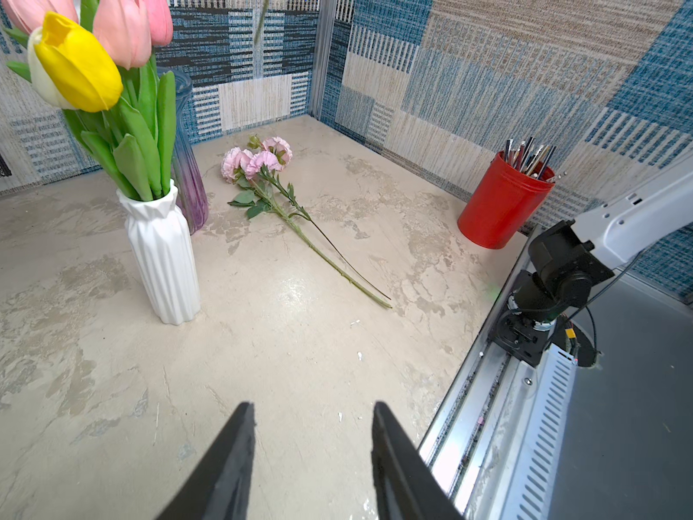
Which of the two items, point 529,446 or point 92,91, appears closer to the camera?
point 92,91

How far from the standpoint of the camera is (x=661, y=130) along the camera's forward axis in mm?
568

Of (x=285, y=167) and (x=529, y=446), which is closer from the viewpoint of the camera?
(x=529, y=446)

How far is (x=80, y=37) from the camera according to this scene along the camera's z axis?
135 millimetres

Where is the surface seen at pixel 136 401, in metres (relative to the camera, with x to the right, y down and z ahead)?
(-0.232, 0.145, 0.301)

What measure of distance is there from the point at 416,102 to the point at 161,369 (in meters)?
0.802

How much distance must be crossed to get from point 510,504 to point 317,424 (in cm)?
21.7

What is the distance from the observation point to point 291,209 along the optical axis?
1.933 feet

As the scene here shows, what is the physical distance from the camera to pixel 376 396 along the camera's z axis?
14.70 inches

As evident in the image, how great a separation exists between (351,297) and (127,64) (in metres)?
0.376

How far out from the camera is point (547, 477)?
363 mm

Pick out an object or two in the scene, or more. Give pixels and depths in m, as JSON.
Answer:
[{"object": "red cup", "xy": [503, 203], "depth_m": 0.581}, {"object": "worktop", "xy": [318, 342], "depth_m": 0.403}, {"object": "white vase", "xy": [163, 265], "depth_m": 0.292}]

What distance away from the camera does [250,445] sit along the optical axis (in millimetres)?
80

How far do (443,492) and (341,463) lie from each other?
29.0cm

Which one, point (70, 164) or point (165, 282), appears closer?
point (165, 282)

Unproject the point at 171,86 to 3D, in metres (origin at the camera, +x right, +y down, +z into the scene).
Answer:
(-0.141, -0.131, 0.217)

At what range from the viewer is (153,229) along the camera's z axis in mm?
265

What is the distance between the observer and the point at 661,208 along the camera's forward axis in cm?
37.5
